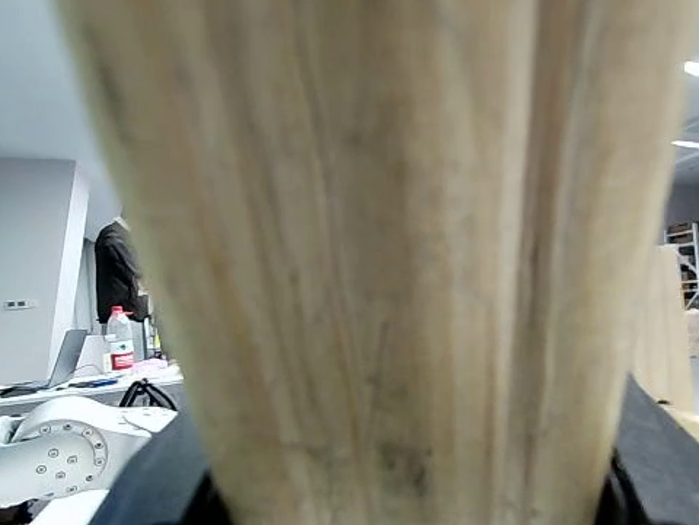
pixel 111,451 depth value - 13 inches
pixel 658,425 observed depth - 2 inches
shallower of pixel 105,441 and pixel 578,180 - pixel 578,180
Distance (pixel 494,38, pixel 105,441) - 15 inches
